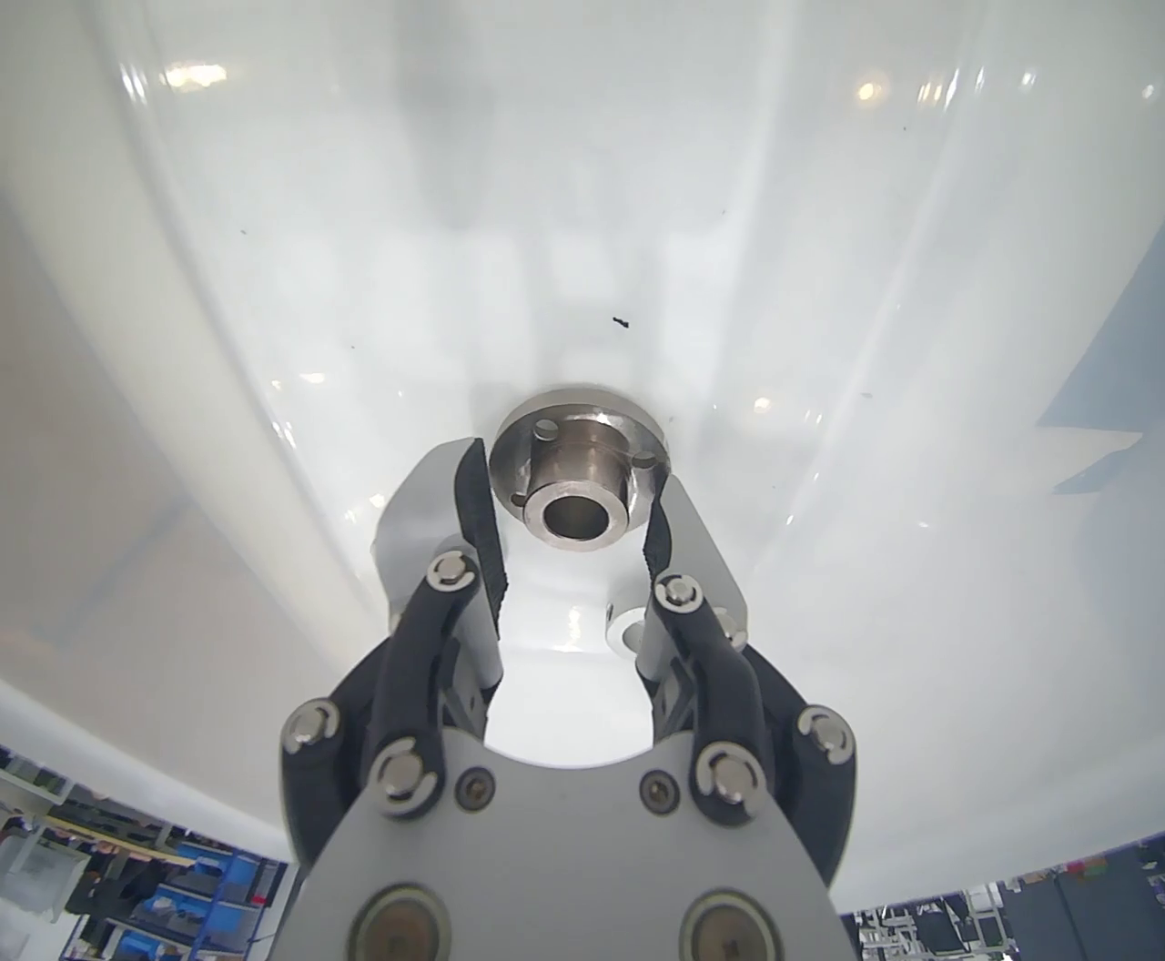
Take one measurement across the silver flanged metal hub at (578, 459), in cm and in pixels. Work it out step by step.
True span ≈ 4.8 cm
Edge pixels: (545, 543), (607, 390)
Span in the image = √((607 − 545)² + (543 − 390)²) = 165 px
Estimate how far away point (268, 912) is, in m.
3.618
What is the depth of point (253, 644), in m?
0.204
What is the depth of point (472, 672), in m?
0.085
